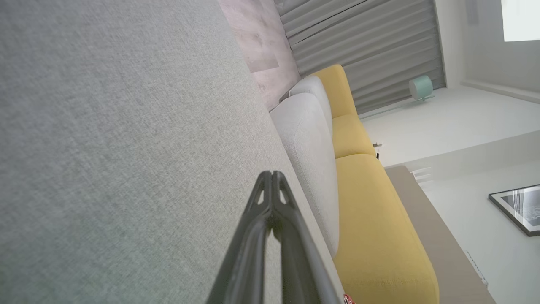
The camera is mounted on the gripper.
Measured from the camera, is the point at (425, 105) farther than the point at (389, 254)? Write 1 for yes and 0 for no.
1
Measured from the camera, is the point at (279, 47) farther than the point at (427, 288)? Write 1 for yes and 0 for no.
1
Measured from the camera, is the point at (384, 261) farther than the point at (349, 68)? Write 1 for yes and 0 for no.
0
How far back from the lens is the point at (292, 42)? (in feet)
11
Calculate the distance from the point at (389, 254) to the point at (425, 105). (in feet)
9
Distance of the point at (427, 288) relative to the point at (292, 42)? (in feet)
11
